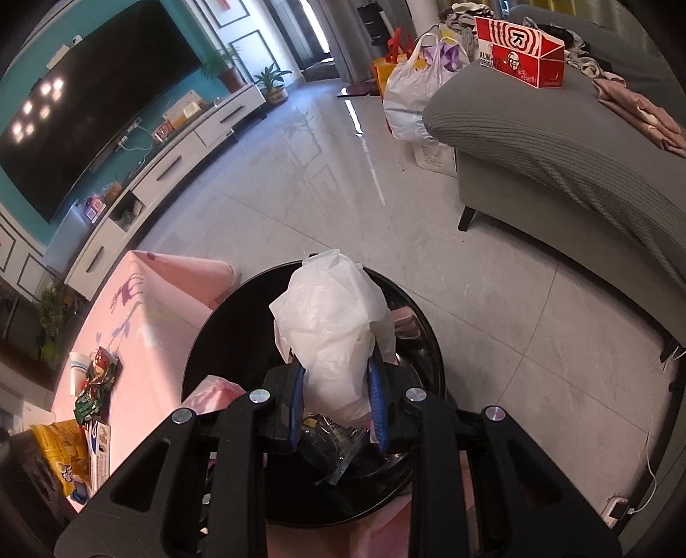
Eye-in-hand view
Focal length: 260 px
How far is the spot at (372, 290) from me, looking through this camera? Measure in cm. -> Approximately 10.8 cm
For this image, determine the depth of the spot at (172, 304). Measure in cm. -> Approximately 41.9 cm
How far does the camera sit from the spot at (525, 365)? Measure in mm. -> Approximately 444 mm
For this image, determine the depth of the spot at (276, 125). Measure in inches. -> Approximately 62.3 in
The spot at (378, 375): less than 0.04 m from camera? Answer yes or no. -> No
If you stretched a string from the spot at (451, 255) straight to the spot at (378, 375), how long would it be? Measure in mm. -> Approximately 629 mm
